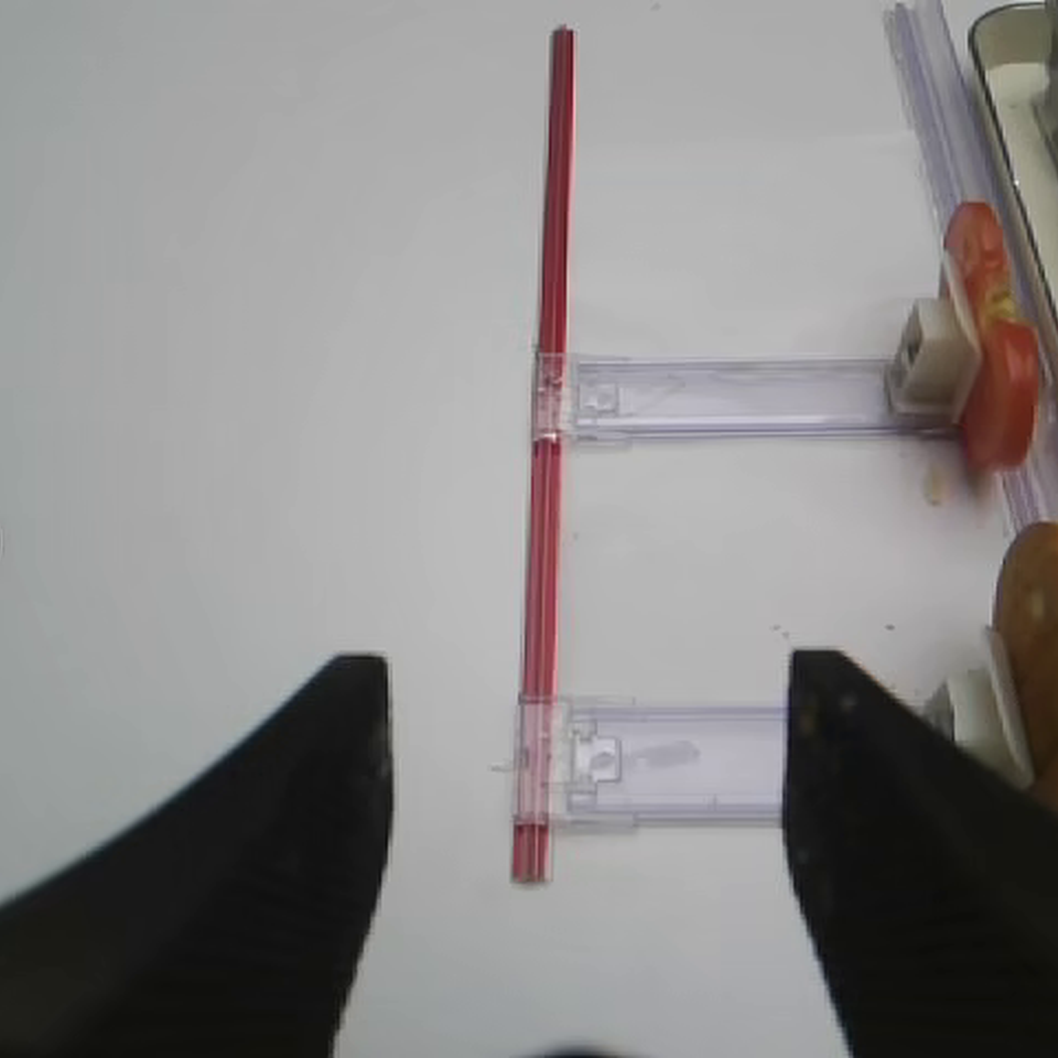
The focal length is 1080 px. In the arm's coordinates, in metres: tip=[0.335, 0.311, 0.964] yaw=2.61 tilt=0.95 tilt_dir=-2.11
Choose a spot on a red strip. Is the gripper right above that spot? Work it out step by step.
Red strip: pixel (543, 552)
Where the gripper would land: (584, 997)
Offset right in the image ≈ -0.012 m
Offset up in the image ≈ 0.139 m
Image right, in the arm's axes = (cos(yaw), sin(yaw)) = (cos(2.61), sin(2.61)) = (-0.862, 0.507)
Image up, in the arm's axes = (-sin(yaw), cos(yaw)) = (-0.507, -0.862)
Move = offset right · image right + offset up · image up = -0.012 · (-0.862, 0.507) + 0.139 · (-0.507, -0.862) = (-0.060, -0.126) m
Goal = tip + move = (0.335, 0.311) + (-0.060, -0.126) = (0.275, 0.185) m
Length of the move = √((-0.060)² + (-0.126)²) = 0.140 m
Lined up (within 0.02 m)? 0.140 ≥ 0.02, so no
